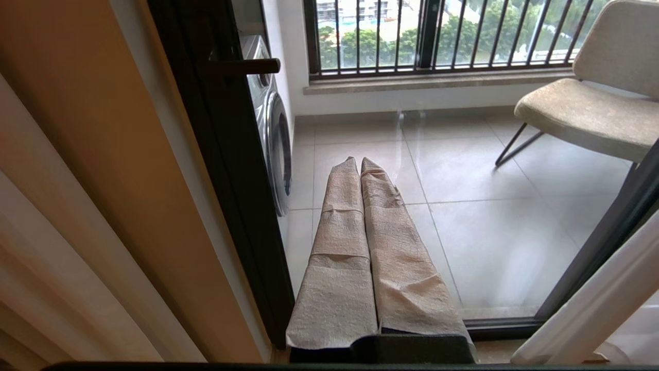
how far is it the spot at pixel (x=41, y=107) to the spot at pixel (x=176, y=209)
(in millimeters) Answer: ~215 mm
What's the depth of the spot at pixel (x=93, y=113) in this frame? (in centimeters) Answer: The camera is 43.3 cm from the spot at pixel (x=93, y=113).
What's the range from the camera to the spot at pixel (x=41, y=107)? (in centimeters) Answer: The depth is 42.6 cm.
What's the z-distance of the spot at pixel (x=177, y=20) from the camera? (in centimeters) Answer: The depth is 44.4 cm.
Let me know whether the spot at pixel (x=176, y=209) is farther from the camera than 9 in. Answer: yep
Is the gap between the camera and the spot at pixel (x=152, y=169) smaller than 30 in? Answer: yep
